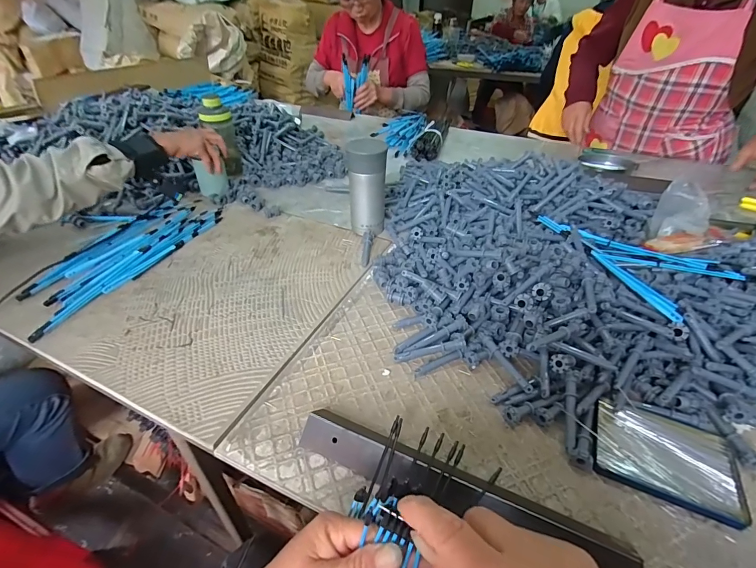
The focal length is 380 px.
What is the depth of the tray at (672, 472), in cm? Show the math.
Opposite edges: (593, 430), (743, 488)
Physical span ≈ 16.9 cm
Span in the image = √((743 − 593)² + (488 − 430)²) = 161 px
Distance = focal length × physical span ÷ span in the image = 380 × 16.9 ÷ 161 = 39.9 cm
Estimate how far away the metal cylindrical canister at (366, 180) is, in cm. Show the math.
Opposite edges: (364, 137), (363, 233)
Physical span ≈ 18.0 cm
Span in the image = √((364 − 363)² + (233 − 137)²) = 96 px
Distance = focal length × physical span ÷ span in the image = 380 × 18.0 ÷ 96 = 71.2 cm
